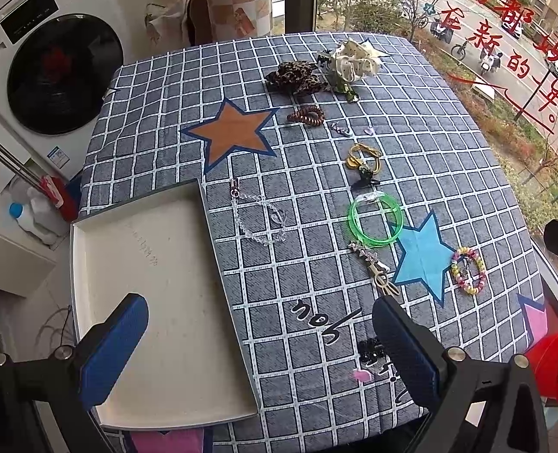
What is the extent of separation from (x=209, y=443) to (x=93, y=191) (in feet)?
1.329

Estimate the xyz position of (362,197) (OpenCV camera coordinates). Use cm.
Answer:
(11.7, -4.0, 35.8)

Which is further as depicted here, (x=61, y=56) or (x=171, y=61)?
(x=61, y=56)

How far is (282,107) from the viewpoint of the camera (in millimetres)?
420

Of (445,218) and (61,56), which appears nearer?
(445,218)

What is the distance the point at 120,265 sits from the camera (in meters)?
0.314

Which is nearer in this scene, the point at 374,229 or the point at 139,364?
the point at 139,364

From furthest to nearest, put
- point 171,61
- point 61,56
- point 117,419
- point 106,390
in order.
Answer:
point 61,56, point 171,61, point 117,419, point 106,390

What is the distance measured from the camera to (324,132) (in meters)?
0.398

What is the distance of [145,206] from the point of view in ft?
1.093

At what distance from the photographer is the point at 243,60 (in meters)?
0.478

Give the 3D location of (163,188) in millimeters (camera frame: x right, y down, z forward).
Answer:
(-151, -49, 325)

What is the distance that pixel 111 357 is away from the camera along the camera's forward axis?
7.3 cm

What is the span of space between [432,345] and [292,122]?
15.50 inches

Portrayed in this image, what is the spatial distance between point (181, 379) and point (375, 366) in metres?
0.231

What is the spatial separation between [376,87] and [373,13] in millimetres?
2074

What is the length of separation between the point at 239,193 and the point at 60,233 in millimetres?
1049

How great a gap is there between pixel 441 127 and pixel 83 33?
1134 mm

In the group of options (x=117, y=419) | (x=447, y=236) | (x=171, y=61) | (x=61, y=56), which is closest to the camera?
(x=117, y=419)

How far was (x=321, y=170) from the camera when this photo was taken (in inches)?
14.69

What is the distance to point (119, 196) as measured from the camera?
36.1 cm

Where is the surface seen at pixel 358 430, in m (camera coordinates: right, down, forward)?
(0.102, 0.246, 0.244)

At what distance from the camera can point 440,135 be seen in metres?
0.409
